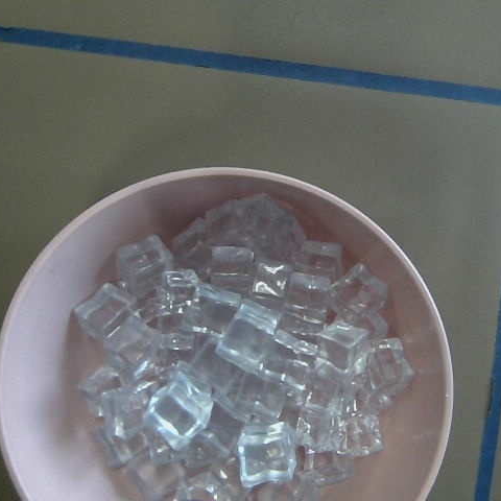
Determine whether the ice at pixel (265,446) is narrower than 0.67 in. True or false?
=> False.
